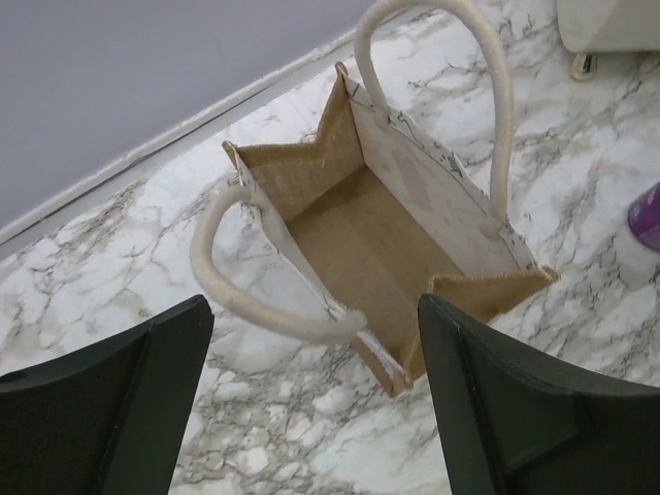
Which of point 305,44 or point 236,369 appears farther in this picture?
point 305,44

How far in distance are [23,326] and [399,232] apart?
42.9 cm

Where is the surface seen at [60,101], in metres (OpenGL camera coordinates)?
(-0.281, 0.156, -0.411)

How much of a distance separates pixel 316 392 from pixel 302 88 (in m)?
0.353

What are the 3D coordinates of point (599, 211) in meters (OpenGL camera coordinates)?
(0.267, 0.041, -0.401)

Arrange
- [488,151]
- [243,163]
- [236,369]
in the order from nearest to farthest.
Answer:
1. [243,163]
2. [236,369]
3. [488,151]

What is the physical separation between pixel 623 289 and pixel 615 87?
0.751 ft

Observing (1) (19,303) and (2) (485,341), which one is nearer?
(2) (485,341)

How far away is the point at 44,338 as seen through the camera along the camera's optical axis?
43.9 cm

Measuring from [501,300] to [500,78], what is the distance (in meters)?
0.161

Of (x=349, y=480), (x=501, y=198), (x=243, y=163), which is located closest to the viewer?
(x=501, y=198)

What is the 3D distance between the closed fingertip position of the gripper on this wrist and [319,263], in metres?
0.267

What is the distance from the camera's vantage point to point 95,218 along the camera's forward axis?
47.8 centimetres

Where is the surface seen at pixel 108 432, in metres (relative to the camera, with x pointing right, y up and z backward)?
(-0.045, -0.036, -0.081)

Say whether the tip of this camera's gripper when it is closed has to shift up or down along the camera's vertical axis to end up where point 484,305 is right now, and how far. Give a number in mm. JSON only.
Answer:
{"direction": "down", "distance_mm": 22}

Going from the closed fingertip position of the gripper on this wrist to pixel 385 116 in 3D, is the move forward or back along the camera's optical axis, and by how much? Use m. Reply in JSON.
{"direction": "forward", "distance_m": 0.150}

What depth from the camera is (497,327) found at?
1.250 feet

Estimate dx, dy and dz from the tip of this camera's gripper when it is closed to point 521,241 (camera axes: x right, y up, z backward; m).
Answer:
(0.122, 0.025, -0.098)

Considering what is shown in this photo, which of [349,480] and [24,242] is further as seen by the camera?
[24,242]

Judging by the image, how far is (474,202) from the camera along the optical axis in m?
0.275

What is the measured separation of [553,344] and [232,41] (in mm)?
463

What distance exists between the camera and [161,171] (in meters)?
0.485

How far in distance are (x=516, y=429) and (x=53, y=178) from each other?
561 mm

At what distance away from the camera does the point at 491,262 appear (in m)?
0.306

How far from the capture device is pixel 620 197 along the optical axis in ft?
1.322

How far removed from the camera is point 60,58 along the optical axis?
379 mm

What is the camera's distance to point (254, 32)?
460 millimetres
